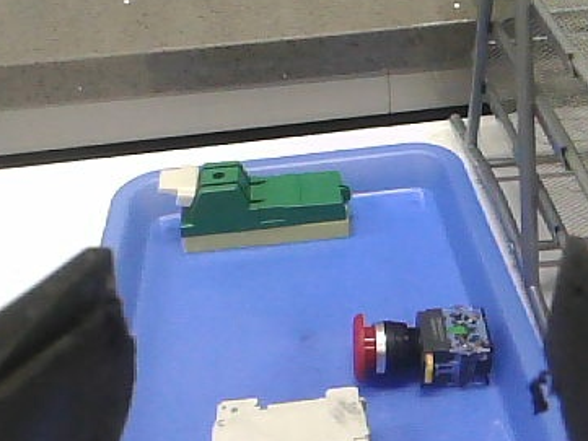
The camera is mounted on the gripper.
[request] So how far away from us is the tray at (298, 277) in this picture?
[reply] About 54.5cm.
[request] So how far away from us is the point at (189, 4) in this picture?
[reply] About 70.1cm.
[request] So how far away from us is the point at (486, 144) in this picture?
[reply] About 64.3cm.
[request] So how far away from us is the point at (316, 251) in this picture?
[reply] About 56.4cm.
[request] So how far away from us is the green-and-white block at (266, 207) in this picture?
[reply] About 55.7cm.
